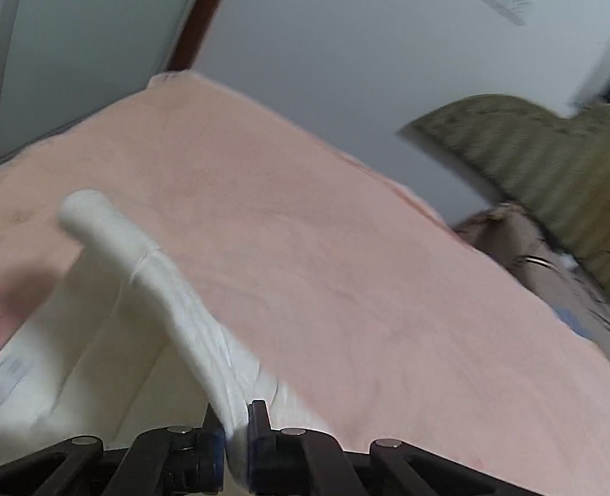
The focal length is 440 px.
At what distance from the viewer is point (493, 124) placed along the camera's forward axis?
128.9 centimetres

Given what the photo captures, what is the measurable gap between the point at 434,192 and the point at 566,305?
24.67 inches

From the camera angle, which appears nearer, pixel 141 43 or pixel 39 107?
pixel 39 107

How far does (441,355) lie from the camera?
1.263 feet

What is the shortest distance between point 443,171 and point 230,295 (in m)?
1.300

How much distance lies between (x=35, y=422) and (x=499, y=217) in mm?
1384

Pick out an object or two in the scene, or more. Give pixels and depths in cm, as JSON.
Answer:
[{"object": "pink bed", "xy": [359, 266], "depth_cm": 40.9}]

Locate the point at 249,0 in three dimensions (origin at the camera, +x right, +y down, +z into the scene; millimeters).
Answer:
(-150, -837, 1294)

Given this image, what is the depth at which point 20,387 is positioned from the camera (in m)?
0.165

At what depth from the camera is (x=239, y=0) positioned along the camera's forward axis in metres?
1.298

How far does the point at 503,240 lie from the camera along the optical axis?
123.1 cm

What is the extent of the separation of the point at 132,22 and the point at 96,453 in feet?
3.803

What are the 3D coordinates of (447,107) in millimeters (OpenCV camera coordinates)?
(465, -455, 1312)

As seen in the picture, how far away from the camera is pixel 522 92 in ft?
4.129

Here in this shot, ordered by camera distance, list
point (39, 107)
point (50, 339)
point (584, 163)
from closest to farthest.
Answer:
point (50, 339), point (39, 107), point (584, 163)

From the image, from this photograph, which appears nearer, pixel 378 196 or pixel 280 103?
pixel 378 196

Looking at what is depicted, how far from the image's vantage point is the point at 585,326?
39.06 inches

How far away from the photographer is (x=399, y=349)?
35.0cm
